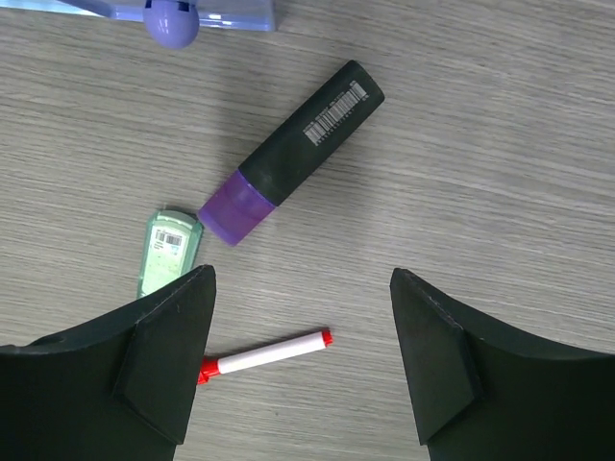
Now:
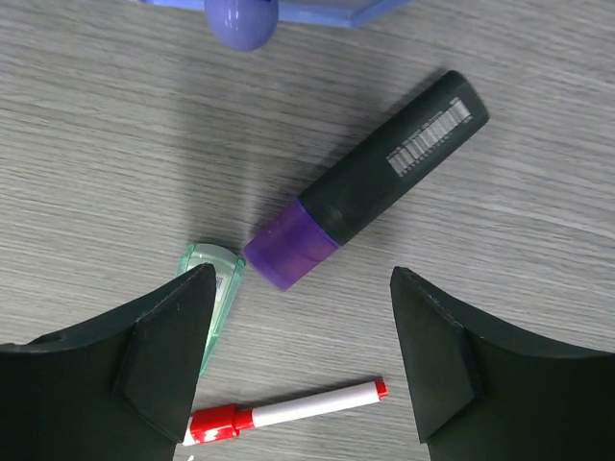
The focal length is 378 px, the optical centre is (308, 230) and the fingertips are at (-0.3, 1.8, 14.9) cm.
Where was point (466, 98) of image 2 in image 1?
[362, 81]
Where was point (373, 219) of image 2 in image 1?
[300, 184]
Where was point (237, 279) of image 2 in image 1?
[195, 238]
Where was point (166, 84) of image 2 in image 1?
[131, 80]
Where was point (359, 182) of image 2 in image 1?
[284, 152]
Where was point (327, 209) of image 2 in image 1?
[262, 177]
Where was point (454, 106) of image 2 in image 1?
[352, 87]
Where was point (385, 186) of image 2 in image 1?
[305, 155]
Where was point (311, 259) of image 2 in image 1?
[254, 219]
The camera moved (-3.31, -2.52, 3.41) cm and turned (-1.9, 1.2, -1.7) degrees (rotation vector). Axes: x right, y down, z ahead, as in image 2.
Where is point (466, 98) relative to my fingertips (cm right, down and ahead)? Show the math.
Same point in image 1: (362, 81)
Lens distortion: small
Corrected for the turn = (362, 81) rotated by (1.9, -1.2, 1.7) degrees = (359, 68)
Parallax in x = 359 - 466 = -107 px
Pixels from centre = 359 - 308 = 51 px
Depth = (focal length * move right - pixels from centre * move ahead) / parallax = (378 * (-3.31) - 51 * 3.41) / (-107) = (-1251.18 - 173.91) / (-107) = -1425.09 / (-107) = 13.3 cm
Right of the camera = (x - centre x) * depth / focal length = (466 - 308) * 13.3 / 378 = 5.6 cm
Down from the camera = (y - centre y) * depth / focal length = (98 - 230) * 13.3 / 378 = -4.6 cm
Offset = (right, down, depth) - fingertips = (5.6, -4.6, 13.3) - (-0.3, 1.8, 14.9) = (5.9, -6.4, -1.6) cm
Between the fingers? no
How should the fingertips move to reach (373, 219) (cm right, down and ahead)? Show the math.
Same point in image 1: (300, 184)
Lens distortion: small
Corrected for the turn = (300, 184) rotated by (1.9, -1.2, 1.7) degrees = (294, 171)
Parallax in x = 294 - 373 = -79 px
Pixels from centre = 294 - 308 = -14 px
Depth = (focal length * move right - pixels from centre * move ahead) / parallax = (378 * (-3.31) - (-14) * 3.41) / (-79) = (-1251.18 - (-47.74)) / (-79) = -1203.44 / (-79) = 15.2 cm
Right of the camera = (x - centre x) * depth / focal length = (373 - 308) * 15.2 / 378 = 2.6 cm
Down from the camera = (y - centre y) * depth / focal length = (219 - 230) * 15.2 / 378 = -0.4 cm
Offset = (right, down, depth) - fingertips = (2.6, -0.4, 15.2) - (-0.3, 1.8, 14.9) = (2.9, -2.2, 0.3) cm
Between the fingers? no
